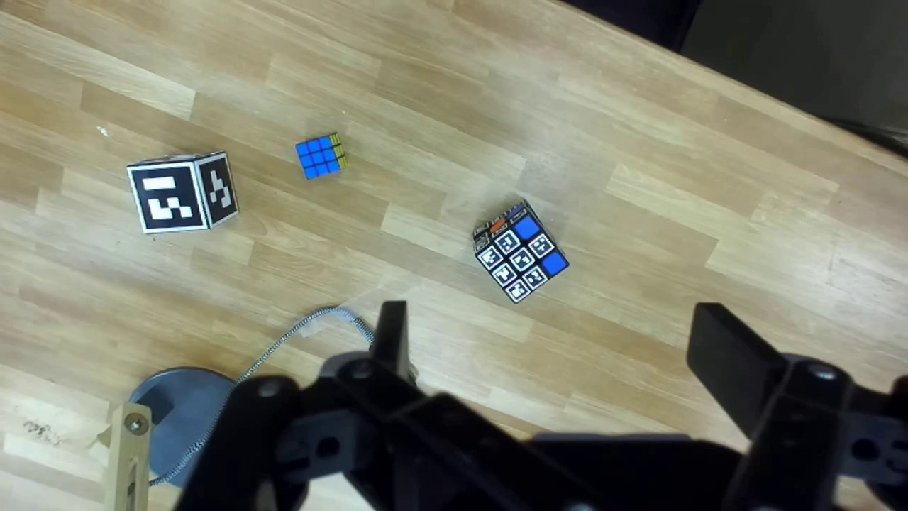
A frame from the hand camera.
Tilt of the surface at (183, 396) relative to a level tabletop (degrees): 4
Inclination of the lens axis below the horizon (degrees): 72
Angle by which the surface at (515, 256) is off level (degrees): 1
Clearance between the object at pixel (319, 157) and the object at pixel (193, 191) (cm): 6.5
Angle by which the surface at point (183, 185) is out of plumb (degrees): 89
